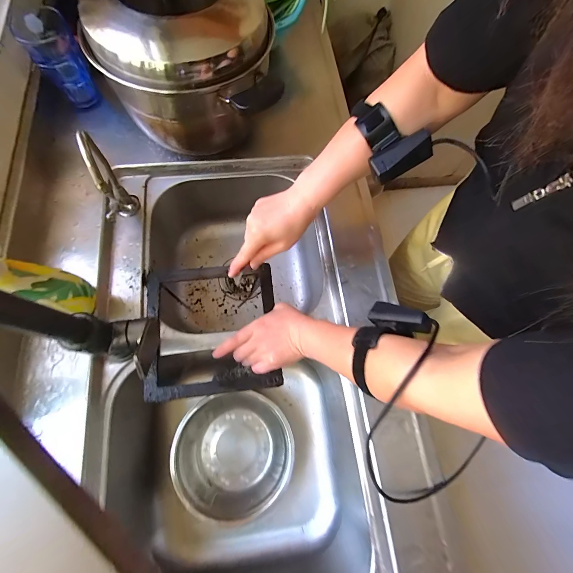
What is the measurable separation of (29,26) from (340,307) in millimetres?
672

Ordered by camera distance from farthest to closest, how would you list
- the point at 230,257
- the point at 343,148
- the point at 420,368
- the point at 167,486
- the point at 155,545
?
the point at 230,257
the point at 167,486
the point at 155,545
the point at 343,148
the point at 420,368

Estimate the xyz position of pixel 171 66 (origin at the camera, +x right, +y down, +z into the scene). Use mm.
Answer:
(-146, -278, 368)

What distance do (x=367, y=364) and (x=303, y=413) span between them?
35.1cm

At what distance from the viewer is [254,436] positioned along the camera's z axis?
0.57 meters

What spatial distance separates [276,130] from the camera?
0.80 metres

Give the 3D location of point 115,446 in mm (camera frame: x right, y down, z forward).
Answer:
(-306, 286, 521)

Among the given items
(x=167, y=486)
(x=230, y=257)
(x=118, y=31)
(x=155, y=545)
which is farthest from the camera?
(x=230, y=257)

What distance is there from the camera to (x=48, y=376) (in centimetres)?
40.5

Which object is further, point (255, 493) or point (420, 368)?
point (255, 493)

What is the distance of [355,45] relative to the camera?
38.61 inches

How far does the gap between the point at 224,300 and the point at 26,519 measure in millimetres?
551

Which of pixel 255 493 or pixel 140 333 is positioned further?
pixel 255 493

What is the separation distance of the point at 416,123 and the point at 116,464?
695 mm

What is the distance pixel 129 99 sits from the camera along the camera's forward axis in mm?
424

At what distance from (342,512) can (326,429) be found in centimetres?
13.3

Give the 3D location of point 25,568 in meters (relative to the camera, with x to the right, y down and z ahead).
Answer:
(-0.089, 0.096, 0.099)

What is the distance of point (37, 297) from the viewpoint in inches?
13.63

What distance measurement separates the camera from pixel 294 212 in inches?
15.28

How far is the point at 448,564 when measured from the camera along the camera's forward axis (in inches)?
14.38

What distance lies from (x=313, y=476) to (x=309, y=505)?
0.04 m

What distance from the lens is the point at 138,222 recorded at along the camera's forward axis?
0.52 metres

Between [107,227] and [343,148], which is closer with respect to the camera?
[343,148]
